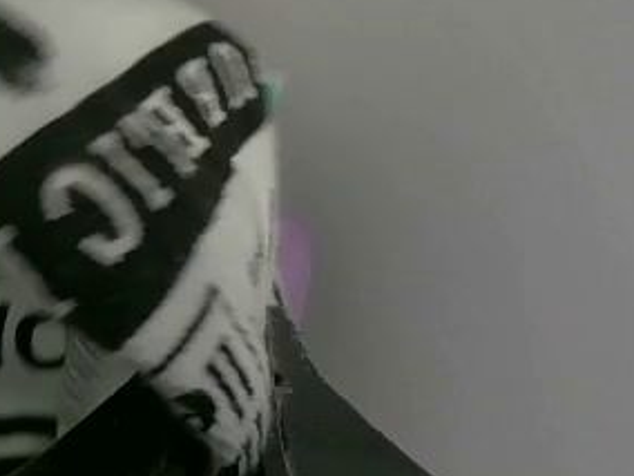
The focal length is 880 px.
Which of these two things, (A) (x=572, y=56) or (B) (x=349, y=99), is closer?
(A) (x=572, y=56)

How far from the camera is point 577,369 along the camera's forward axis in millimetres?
319

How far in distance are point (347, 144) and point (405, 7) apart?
0.211ft

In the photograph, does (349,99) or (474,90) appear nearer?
(474,90)

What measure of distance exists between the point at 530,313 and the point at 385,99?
10.8cm

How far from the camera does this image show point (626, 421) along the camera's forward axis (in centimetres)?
30.7

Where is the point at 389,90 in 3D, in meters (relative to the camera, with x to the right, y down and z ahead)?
(0.030, -0.062, 0.370)

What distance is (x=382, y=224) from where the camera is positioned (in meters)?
0.38

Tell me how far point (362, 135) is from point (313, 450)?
0.30 meters

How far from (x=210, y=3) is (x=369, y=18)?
0.11 meters

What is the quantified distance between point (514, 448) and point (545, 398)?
0.03 m

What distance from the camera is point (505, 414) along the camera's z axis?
0.34 meters

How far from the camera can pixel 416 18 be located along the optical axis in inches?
14.03

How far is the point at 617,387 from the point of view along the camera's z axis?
309 mm

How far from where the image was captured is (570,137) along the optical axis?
31.4 cm

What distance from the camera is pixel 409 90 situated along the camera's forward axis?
1.188ft

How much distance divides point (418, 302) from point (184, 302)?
291 mm

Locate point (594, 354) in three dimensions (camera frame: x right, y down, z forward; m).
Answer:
(0.097, 0.040, 0.314)

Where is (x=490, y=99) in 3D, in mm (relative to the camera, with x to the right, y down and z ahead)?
(65, -53, 336)

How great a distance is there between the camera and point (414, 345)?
36.9cm
